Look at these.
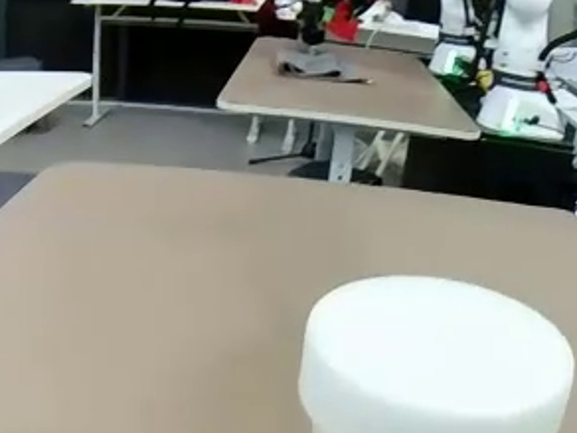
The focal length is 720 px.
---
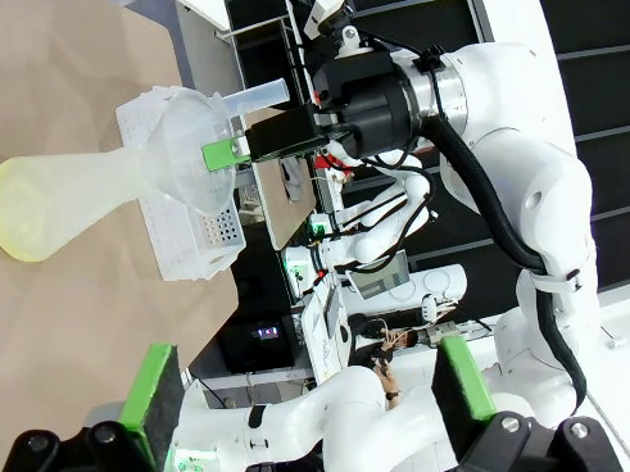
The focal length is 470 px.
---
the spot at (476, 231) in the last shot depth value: 4.570 metres
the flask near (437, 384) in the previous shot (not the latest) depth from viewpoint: 0.112 metres
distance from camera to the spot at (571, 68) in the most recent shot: 3.967 metres
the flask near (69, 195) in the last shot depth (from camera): 0.343 metres
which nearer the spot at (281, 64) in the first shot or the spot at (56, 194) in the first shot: the spot at (56, 194) in the first shot
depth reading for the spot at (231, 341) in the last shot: 2.827 metres
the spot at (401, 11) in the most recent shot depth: 4.457 metres
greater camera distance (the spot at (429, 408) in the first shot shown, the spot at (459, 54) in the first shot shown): the spot at (459, 54) in the first shot shown
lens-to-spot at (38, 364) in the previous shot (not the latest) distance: 0.404 metres
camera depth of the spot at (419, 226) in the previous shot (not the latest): 0.660 metres
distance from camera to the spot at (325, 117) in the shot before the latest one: 1.580 metres
